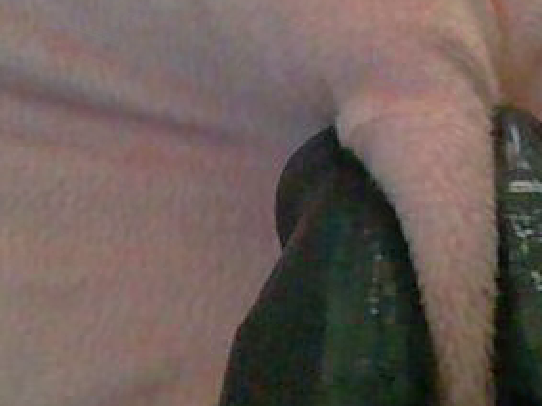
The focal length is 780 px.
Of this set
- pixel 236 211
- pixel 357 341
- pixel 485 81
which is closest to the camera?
pixel 357 341

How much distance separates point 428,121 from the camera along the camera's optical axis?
0.234ft

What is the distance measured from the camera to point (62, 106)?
114mm

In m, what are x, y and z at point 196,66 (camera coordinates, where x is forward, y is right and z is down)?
(0.103, -0.010, -0.018)

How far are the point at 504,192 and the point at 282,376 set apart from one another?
0.03m

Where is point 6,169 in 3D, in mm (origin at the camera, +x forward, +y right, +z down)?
(111, -36, -5)

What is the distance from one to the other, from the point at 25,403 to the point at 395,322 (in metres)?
0.05

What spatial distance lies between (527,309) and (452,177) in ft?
0.04

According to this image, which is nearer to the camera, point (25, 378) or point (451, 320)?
point (451, 320)

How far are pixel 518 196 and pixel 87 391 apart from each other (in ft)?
0.17

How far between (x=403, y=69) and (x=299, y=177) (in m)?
0.01

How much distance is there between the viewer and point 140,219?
10.4 centimetres

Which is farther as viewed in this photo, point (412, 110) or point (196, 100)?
point (196, 100)

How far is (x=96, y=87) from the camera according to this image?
0.11 meters

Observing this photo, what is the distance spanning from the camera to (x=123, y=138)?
110 mm

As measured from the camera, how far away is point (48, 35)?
11.3 centimetres

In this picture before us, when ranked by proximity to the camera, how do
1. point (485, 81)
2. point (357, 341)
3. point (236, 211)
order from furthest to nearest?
point (236, 211), point (485, 81), point (357, 341)

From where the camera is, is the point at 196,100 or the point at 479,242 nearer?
the point at 479,242

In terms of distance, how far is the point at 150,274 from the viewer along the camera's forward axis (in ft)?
0.33

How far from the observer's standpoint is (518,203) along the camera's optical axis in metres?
0.07

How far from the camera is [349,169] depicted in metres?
0.07

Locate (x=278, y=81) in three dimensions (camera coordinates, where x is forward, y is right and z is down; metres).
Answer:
(0.093, 0.001, -0.015)
